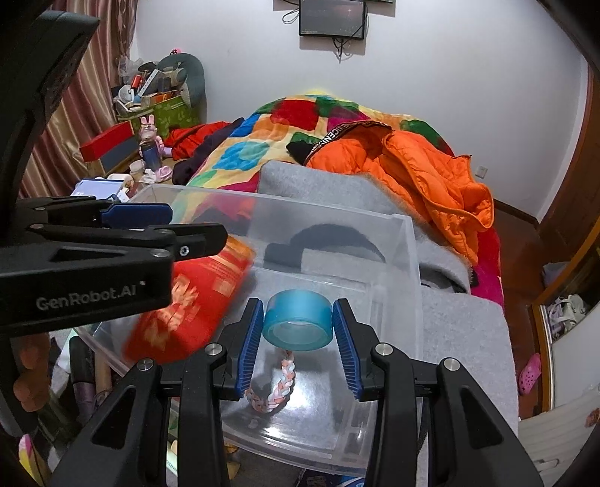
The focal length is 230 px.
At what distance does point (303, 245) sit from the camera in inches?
7.87

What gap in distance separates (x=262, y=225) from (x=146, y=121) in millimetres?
1134

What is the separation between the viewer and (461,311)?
17.2 centimetres

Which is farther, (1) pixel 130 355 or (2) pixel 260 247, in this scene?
(2) pixel 260 247

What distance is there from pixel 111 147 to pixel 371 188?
1.175m

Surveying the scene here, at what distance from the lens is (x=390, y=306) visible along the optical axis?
0.486 feet

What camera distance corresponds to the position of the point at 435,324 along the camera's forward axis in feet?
0.542

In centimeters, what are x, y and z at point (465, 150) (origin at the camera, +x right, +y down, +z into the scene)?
(124.4, -71.9, 124.0)

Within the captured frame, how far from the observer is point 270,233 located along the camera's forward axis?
0.660ft

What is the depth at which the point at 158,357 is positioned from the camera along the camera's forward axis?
0.125 metres

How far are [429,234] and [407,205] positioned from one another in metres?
0.058

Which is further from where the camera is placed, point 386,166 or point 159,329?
point 386,166

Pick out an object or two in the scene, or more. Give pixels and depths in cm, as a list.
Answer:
- blue tape roll (298, 324): 10.9 cm

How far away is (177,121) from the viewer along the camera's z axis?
132.8 cm

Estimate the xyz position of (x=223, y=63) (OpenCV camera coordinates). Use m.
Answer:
(-0.523, -1.353, 1.227)

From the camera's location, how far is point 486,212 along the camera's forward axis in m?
0.319

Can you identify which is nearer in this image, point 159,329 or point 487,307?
point 159,329

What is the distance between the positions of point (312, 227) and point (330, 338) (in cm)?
9.5
